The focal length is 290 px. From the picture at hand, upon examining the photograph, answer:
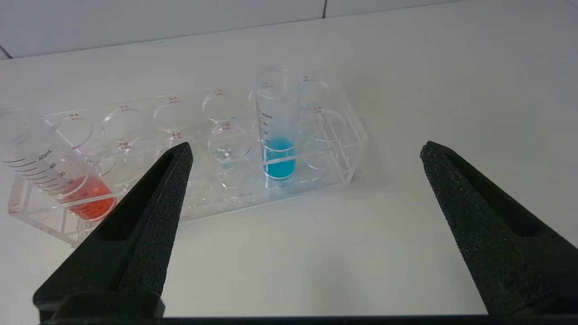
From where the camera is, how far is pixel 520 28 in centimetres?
43.6

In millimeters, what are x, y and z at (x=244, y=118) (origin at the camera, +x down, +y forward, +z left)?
(-45, 319, 45)

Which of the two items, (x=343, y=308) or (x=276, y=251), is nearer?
(x=343, y=308)

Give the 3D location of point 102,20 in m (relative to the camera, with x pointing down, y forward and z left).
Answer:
(-0.165, 0.340, 0.216)

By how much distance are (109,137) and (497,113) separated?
41.6cm

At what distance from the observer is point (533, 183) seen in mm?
297

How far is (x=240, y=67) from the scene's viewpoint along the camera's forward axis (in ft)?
1.18

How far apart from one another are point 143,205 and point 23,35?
1.280 ft

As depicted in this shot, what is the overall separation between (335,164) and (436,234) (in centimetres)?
11.2

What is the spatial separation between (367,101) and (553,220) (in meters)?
0.21

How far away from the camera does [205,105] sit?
12.67 inches

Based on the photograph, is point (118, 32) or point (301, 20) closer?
point (118, 32)

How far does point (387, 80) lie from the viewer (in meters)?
0.36

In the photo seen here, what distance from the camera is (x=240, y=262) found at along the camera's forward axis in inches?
9.55

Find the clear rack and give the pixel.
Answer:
(343, 149)

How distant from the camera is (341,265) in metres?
0.24

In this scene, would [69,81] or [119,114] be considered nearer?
[119,114]

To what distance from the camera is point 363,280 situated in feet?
0.79
